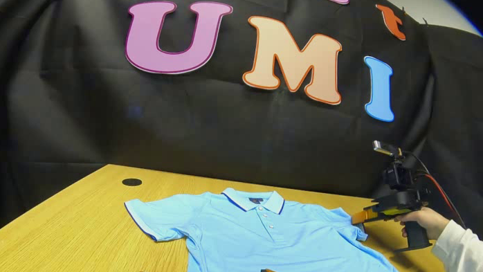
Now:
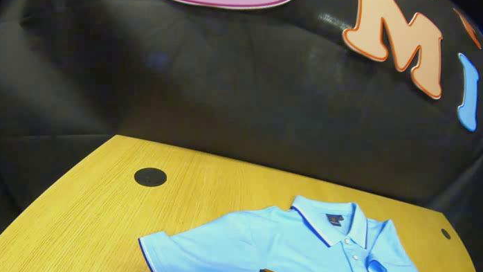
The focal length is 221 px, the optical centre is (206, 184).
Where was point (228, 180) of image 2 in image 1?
[180, 183]
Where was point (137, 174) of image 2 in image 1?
[121, 181]
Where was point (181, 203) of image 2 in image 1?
[150, 192]
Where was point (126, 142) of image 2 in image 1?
[115, 168]
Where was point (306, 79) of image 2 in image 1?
[225, 115]
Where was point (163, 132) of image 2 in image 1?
[140, 159]
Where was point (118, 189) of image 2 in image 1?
[113, 187]
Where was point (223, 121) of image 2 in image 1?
[176, 148]
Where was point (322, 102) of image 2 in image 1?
[238, 128]
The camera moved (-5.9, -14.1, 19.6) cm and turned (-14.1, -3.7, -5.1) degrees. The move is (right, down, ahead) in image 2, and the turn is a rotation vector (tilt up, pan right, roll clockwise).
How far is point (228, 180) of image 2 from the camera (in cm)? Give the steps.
In image 1: (180, 183)
Lens distortion: small
Corrected for the turn = (180, 183) rotated by (14.1, 3.7, 5.1) degrees = (196, 126)
Shift in y = 126 - 180 = -54 px
Pixels from centre = 126 - 184 = -58 px
Depth = (focal length * move down - pixels from centre * move ahead) / shift = (221 * (-14.1) - (-58) * 19.6) / (-54) = (-3116.1 - (-1136.8)) / (-54) = -1979.3 / (-54) = 36.7 cm
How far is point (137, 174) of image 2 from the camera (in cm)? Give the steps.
In image 1: (121, 181)
Lens distortion: small
Corrected for the turn = (121, 181) rotated by (14.1, 3.7, 5.1) degrees = (137, 119)
Shift in y = 119 - 174 = -55 px
Pixels from centre = 119 - 184 = -65 px
Depth = (focal length * move down - pixels from centre * move ahead) / shift = (221 * (-14.1) - (-65) * 19.6) / (-55) = (-3116.1 - (-1274)) / (-55) = -1842.1 / (-55) = 33.5 cm
